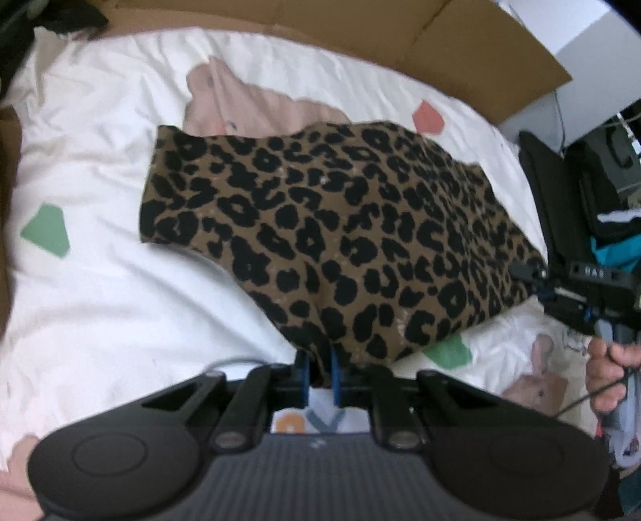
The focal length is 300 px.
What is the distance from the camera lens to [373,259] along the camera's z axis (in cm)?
20.7

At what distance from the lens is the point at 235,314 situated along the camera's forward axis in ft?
0.597

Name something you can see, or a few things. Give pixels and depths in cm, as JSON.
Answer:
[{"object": "white printed sheet", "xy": [100, 281], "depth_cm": 15.2}]

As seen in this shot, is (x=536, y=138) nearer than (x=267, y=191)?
No

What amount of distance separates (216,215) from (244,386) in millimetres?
126

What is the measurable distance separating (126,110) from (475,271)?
0.346 meters

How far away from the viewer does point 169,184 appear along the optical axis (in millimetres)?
175

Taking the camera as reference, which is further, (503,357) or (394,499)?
(503,357)

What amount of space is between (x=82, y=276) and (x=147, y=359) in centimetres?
7.2

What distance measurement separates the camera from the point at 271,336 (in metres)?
0.188

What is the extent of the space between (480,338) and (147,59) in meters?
0.450

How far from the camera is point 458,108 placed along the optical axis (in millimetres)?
376

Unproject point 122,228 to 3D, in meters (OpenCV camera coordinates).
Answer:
(-0.137, -0.032, 0.167)

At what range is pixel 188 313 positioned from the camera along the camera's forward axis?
0.171 m

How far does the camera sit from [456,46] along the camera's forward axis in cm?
31.2

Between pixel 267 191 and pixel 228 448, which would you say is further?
pixel 267 191

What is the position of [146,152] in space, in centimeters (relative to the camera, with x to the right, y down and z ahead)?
(-13.7, -9.5, 18.6)

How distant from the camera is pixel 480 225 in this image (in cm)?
28.1
